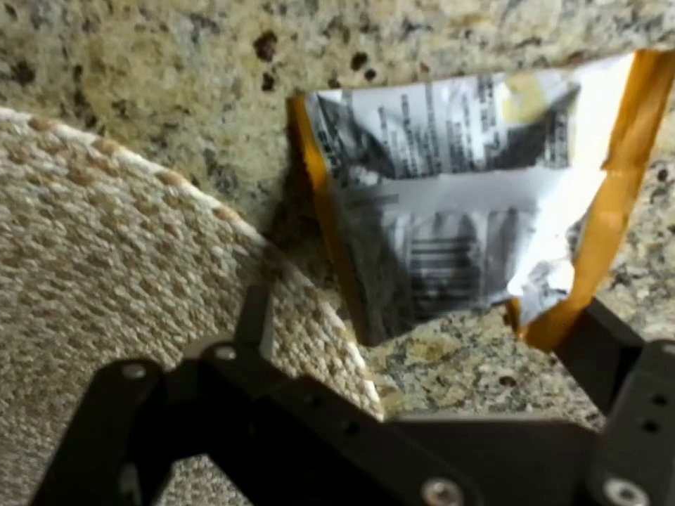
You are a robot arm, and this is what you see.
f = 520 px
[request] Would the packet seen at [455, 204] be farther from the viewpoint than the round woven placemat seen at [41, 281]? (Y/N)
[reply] N.
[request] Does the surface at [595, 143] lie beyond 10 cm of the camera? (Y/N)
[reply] Y.
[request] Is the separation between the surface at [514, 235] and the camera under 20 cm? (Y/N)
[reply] Y.
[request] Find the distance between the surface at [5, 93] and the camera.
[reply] 18.8 cm.
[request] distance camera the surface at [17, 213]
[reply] 21.6 cm.
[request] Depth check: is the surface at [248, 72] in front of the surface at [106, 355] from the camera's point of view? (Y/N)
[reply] Y.
